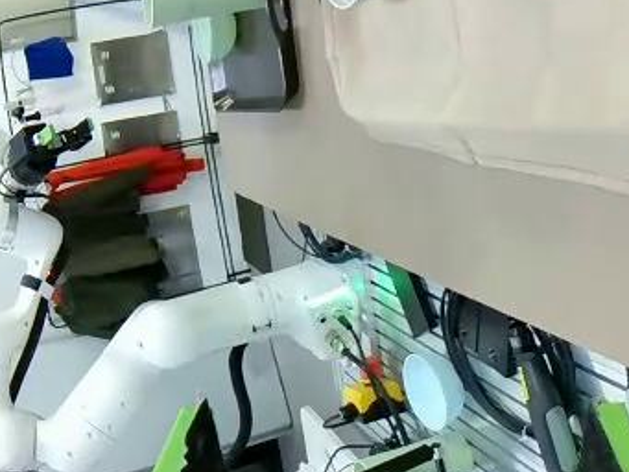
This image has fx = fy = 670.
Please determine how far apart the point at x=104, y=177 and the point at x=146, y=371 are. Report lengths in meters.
3.229 m
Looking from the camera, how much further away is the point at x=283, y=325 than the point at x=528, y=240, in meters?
0.669 m
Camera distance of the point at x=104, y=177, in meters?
4.040 m
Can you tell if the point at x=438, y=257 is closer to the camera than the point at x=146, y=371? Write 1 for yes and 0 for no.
1
